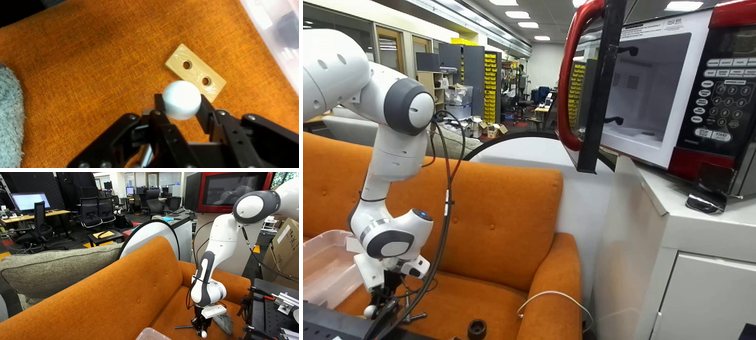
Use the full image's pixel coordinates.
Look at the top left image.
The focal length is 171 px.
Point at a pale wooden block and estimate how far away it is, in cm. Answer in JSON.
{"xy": [197, 73], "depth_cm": 24.4}
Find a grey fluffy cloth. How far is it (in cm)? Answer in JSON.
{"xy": [10, 118], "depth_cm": 19.1}
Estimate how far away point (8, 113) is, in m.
0.190
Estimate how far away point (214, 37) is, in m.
0.268
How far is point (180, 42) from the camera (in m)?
0.259
